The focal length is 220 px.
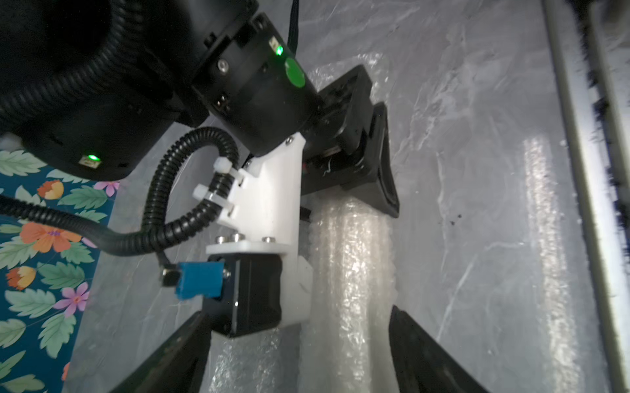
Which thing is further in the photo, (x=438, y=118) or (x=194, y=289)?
(x=438, y=118)

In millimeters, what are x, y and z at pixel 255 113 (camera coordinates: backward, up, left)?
(-122, 44, 28)

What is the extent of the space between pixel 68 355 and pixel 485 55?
81.8 cm

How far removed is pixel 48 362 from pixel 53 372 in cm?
2.3

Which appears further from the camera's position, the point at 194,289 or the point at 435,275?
the point at 435,275

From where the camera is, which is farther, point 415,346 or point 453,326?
point 453,326

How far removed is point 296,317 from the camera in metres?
0.121

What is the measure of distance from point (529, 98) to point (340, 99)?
6.31 inches

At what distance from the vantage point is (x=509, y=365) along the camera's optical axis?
0.143 meters

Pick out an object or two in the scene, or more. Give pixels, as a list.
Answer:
- bubble wrap (351, 272)

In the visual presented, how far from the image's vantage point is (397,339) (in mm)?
80

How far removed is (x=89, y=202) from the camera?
492 millimetres

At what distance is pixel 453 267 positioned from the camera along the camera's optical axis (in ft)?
0.557

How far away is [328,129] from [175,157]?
0.288 ft

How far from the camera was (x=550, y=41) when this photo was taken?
17.6 cm

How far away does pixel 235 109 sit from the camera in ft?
0.394

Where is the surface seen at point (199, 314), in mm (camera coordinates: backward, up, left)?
(-93, -46, 45)

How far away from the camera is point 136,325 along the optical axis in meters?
0.354
